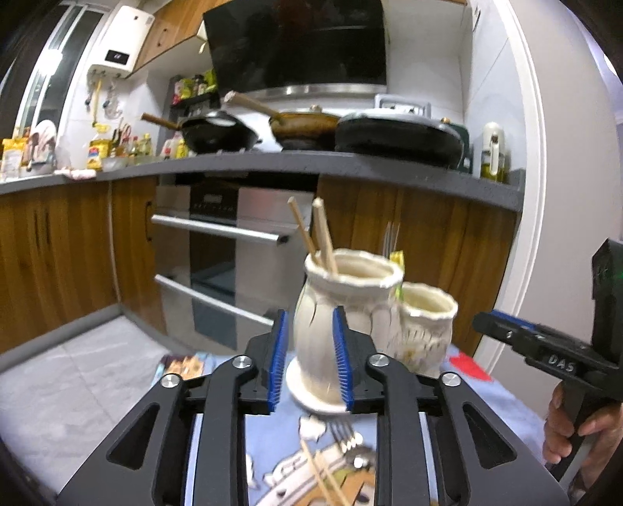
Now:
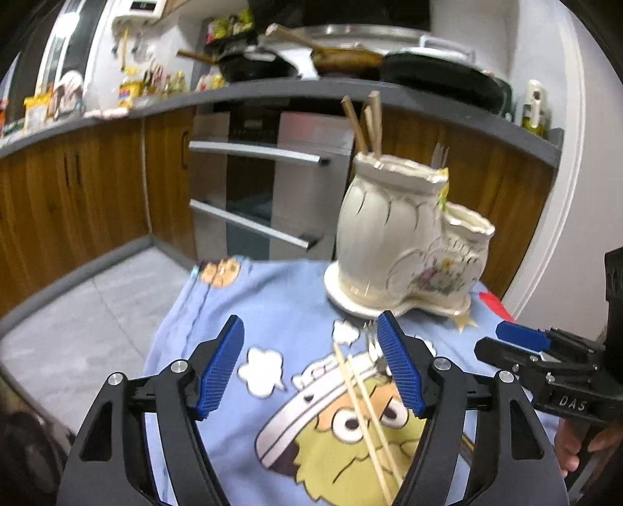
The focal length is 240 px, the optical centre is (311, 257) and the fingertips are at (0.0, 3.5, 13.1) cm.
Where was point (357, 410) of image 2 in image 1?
[329, 500]
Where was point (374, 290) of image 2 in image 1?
[336, 388]
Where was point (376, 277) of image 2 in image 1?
[336, 377]
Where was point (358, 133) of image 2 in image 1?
[308, 239]
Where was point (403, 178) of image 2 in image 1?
[354, 289]
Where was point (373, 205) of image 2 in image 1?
[324, 316]
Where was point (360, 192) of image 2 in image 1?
[311, 302]
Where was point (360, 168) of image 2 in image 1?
[310, 277]
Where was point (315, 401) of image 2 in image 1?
[287, 495]
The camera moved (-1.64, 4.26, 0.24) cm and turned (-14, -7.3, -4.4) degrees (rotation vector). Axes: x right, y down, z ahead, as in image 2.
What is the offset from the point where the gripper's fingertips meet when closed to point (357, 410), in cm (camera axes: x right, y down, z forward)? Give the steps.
Match in image 1: (329, 500)
Lens distortion: too large to triangulate
Depth by eye ≈ 14.8 cm
Right of the camera ≈ 3.4 cm
Down from the camera ≈ 11.3 cm
Offset = (right, down, depth) − fingertips = (3.4, 11.3, 14.8) − (0.0, 3.5, 13.1) = (3.4, 7.8, 1.7) cm
Between the fingers? no
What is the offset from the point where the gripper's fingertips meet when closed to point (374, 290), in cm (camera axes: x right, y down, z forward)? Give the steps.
Match in image 1: (336, 388)
Lens distortion: too large to triangulate
Depth by eye ≈ 21.1 cm
Right of the camera ≈ 5.7 cm
Down from the camera ≈ 3.0 cm
Offset = (right, down, depth) − fingertips = (5.7, 3.0, 21.1) − (0.0, 3.5, 13.1) = (5.7, -0.5, 8.0) cm
Between the fingers? no
